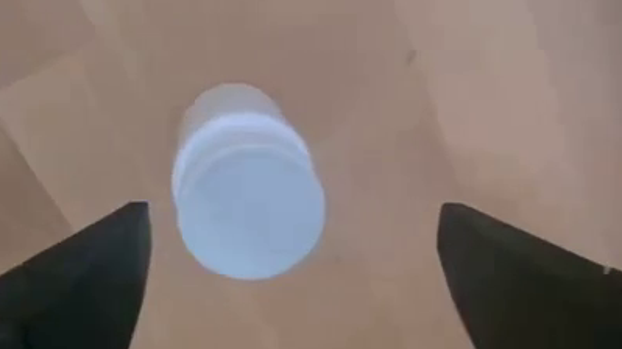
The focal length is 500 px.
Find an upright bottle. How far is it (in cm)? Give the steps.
Pixel: (248, 193)
Edges: (175, 207), (311, 157)
Apparent size = √((311 − 175)² + (207 − 157)²) = 145 px
Actual size ≈ 3.5 cm
Distance from the camera = focal length × actual size / apparent size = 500 × 3.5 / 145 = 12.1 cm
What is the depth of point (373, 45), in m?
0.181
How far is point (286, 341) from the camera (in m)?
0.216
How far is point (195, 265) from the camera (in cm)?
20.3
